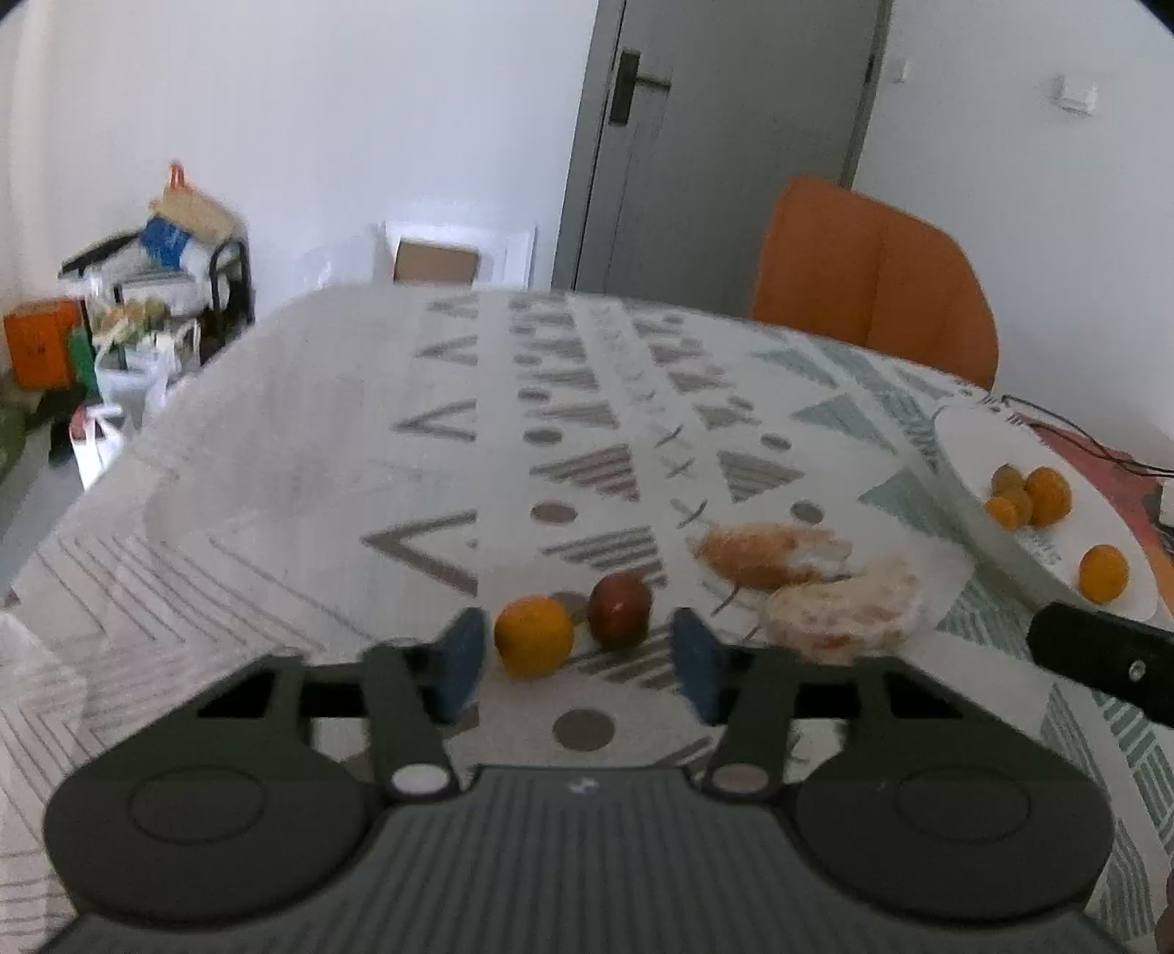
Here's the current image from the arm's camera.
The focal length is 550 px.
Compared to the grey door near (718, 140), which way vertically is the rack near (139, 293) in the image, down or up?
Down.

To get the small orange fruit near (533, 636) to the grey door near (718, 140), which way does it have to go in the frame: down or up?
Up.

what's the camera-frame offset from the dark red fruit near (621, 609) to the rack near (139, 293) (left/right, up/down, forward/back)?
Left 58.8 inches, up 27.5 inches, forward 43.6 inches.

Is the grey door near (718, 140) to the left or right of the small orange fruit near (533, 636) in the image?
Right.

